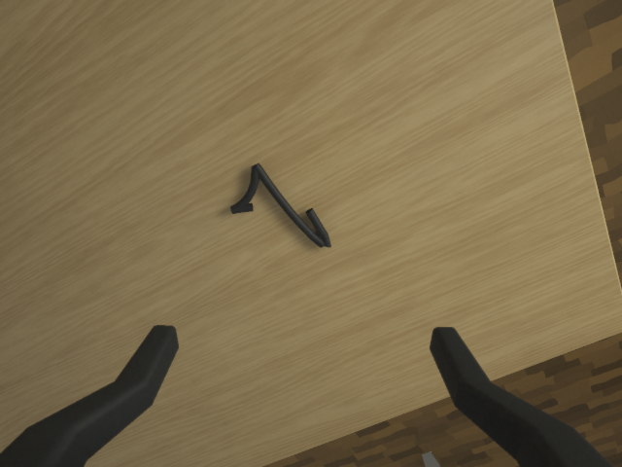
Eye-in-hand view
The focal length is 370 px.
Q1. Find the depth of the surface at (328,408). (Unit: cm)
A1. 31.0

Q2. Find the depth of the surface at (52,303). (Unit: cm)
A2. 26.3

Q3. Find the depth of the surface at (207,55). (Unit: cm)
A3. 19.6

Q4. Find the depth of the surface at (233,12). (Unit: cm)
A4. 18.7

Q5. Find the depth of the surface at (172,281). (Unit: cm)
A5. 25.6

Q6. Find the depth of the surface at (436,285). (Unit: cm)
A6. 25.8

